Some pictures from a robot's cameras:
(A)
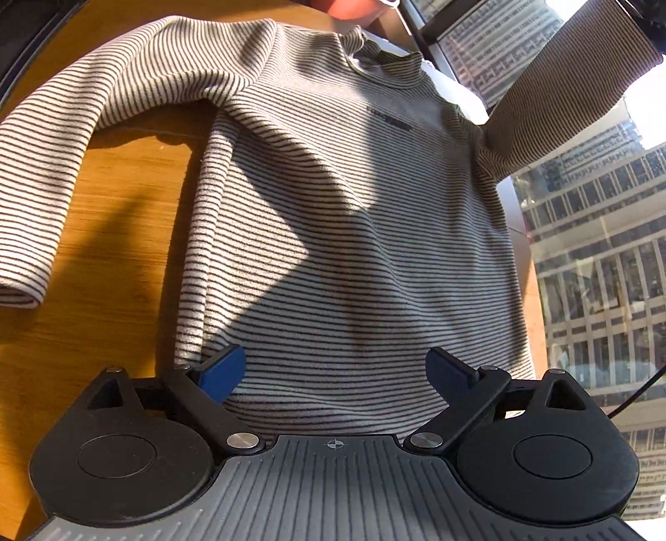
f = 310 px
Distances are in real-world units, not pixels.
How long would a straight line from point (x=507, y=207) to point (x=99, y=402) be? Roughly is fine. 46 cm
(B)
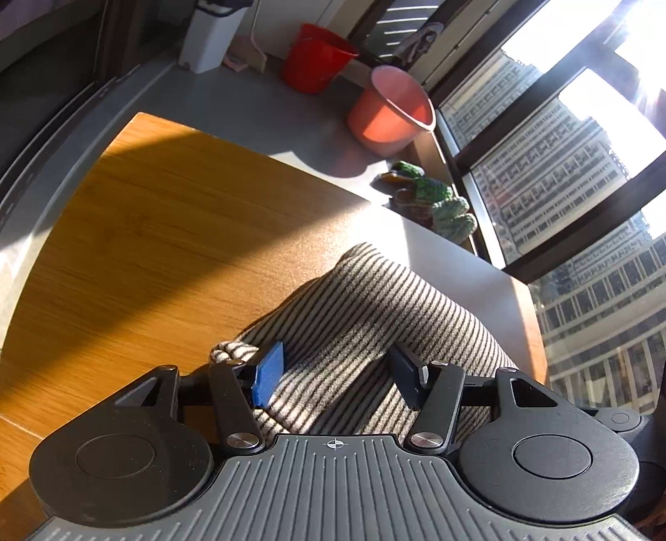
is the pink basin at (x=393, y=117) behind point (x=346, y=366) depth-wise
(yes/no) Yes
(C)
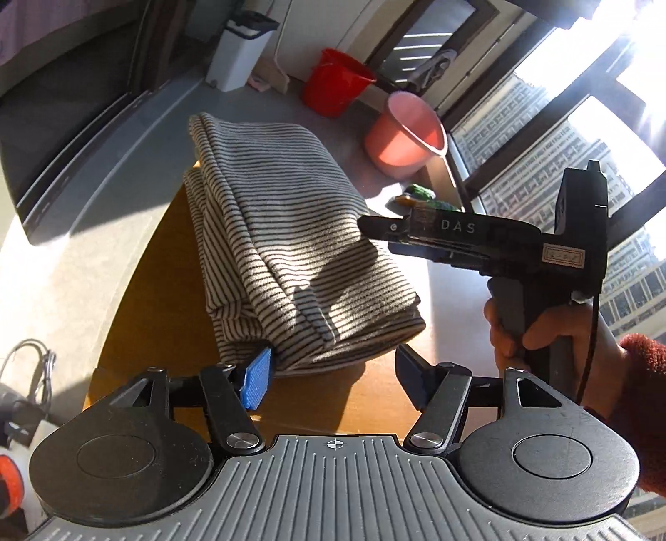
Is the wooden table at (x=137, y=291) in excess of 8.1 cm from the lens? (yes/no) Yes
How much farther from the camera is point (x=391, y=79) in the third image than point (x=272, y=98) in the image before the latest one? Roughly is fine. 43 cm
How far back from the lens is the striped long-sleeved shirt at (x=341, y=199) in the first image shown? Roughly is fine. 19 cm
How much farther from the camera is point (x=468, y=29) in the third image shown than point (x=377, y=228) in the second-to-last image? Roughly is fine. 99 cm
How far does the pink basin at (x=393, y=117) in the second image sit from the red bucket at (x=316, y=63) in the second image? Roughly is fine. 48 cm
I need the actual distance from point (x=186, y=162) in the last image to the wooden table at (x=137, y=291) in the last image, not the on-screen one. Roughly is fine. 88 cm
